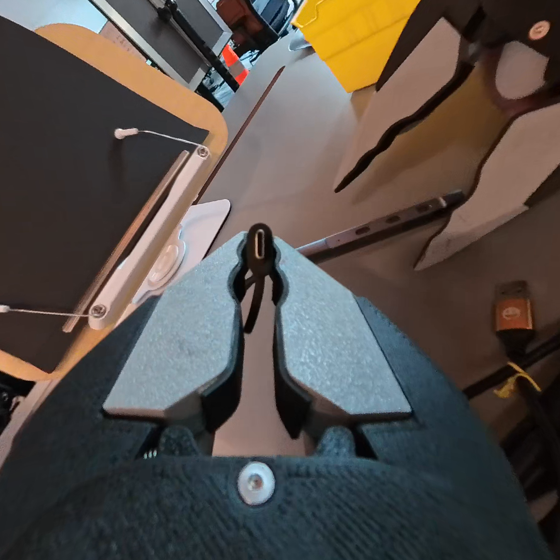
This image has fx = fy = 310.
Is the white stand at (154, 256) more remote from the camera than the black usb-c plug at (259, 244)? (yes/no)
yes

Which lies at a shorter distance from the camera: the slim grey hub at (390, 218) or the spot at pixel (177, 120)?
The nearer one is the slim grey hub at (390, 218).

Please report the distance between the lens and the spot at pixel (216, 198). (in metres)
It's roughly 0.463m from the lens.

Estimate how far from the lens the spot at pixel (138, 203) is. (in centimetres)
Estimated at 30.6cm.

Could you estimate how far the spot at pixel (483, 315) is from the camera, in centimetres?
Roughly 17.5cm.

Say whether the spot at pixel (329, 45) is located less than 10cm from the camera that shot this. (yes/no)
no

